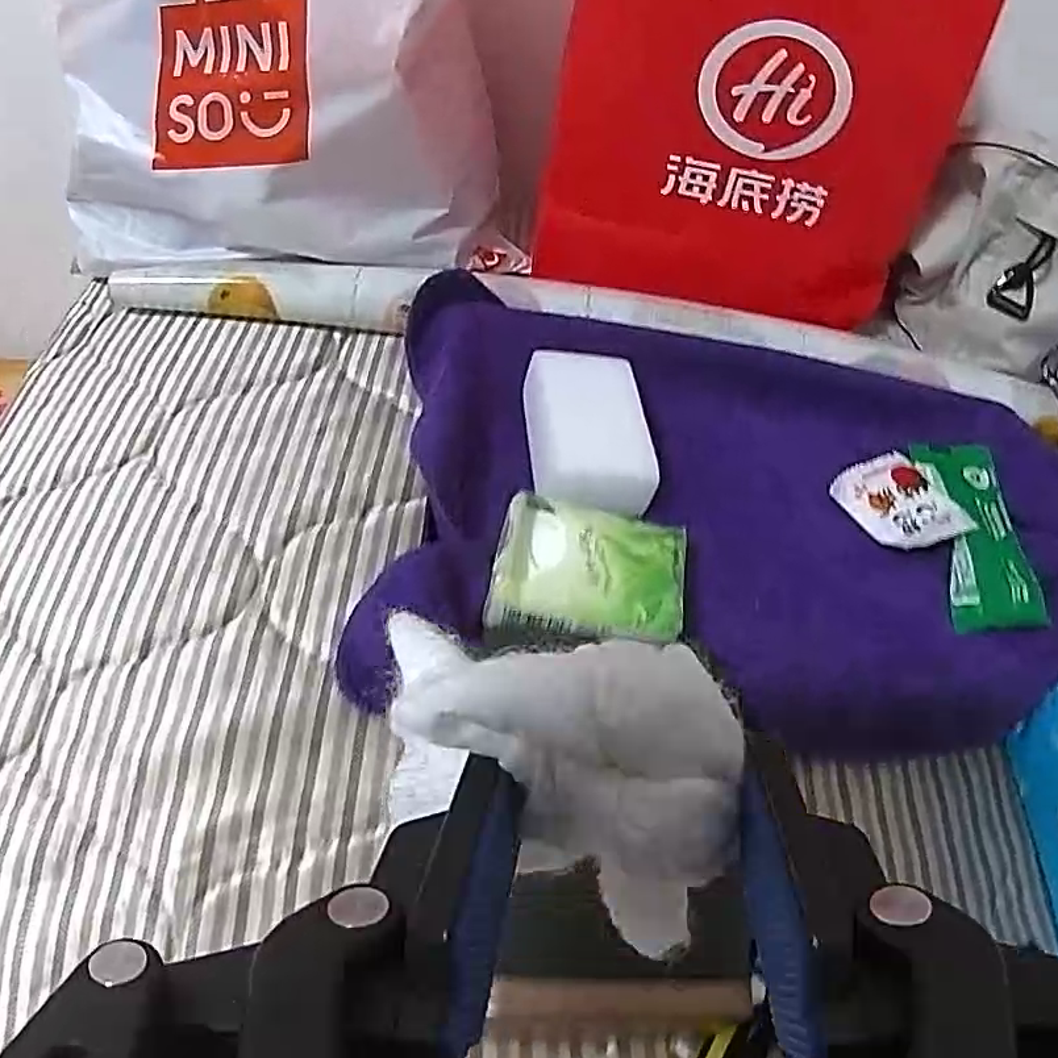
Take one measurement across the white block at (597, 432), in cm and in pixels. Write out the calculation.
True span ≈ 5.6 cm
Opposite edges: (528, 442), (648, 425)
Apparent span = √((648 − 528)² + (442 − 425)²) = 121 px
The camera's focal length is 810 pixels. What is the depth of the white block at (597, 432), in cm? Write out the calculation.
Depth = focal length × true span ÷ apparent span = 810 × 5.6 ÷ 121 = 37.5 cm
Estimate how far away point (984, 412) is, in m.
0.452
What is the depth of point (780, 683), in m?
0.291
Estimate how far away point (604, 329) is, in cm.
40.4
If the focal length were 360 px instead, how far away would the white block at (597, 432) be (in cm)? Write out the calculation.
Depth = focal length × true span ÷ apparent span = 360 × 5.6 ÷ 121 = 16.7 cm
